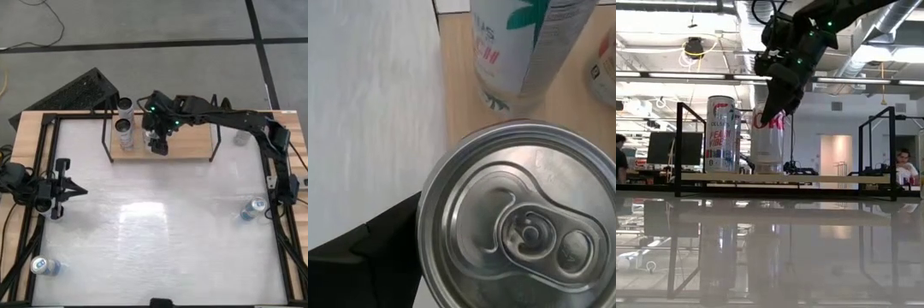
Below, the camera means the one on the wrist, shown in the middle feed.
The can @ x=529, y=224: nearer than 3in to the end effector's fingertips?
Yes.

